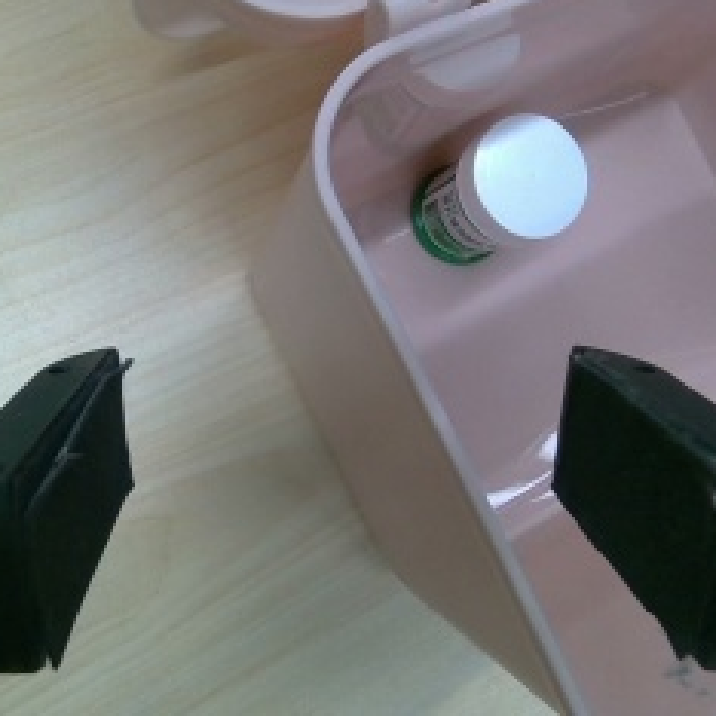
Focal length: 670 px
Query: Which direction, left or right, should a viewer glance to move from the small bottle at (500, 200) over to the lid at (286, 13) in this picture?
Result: left
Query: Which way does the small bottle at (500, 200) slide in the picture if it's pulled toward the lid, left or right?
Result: left
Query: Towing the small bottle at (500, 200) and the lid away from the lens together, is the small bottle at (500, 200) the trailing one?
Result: no
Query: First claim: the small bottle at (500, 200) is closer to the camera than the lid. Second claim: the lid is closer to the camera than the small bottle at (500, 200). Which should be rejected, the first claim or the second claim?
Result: the first claim
